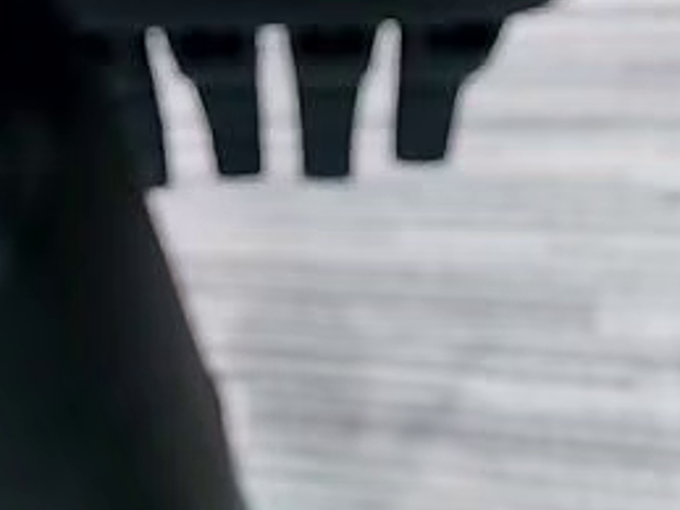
**Question:** Not the pixel distance, the real one: how far is pixel (460,230) from pixel (410,293)?
(A) 61 mm
(B) 114 mm
**Answer:** A

**Question:** Give me the depth of pixel (198,442).
(A) 46 mm
(B) 94 mm
(C) 22 mm
**Answer:** B

**Question:** How far is pixel (460,230) from where the picture was taken?
(A) 606 mm
(B) 301 mm
**Answer:** A

**Question:** What's the straight distance from pixel (652,266) over to pixel (80,53)?
(A) 889 mm
(B) 1397 mm
(C) 565 mm
(D) 360 mm
**Answer:** C

**Question:** Which is the more distant of pixel (80,53) and pixel (397,395)?
(A) pixel (80,53)
(B) pixel (397,395)
**Answer:** B

**Question:** Pixel (300,382) is how far from the camera?
(A) 356 mm
(B) 606 mm
(C) 123 mm
(D) 209 mm
**Answer:** B

**Question:** the depth at pixel (410,293)?
(A) 603 mm
(B) 1057 mm
**Answer:** A

